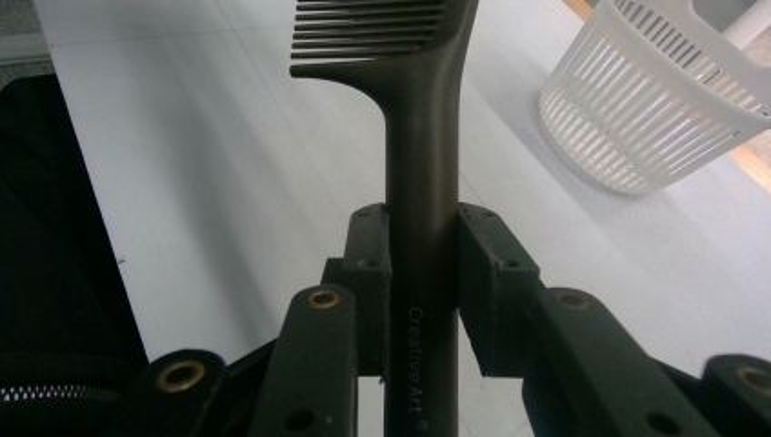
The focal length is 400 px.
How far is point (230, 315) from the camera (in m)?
0.180
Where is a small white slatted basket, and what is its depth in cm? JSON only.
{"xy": [657, 93], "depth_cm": 24.1}
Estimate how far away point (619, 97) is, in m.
0.260
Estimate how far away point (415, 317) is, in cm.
8.5
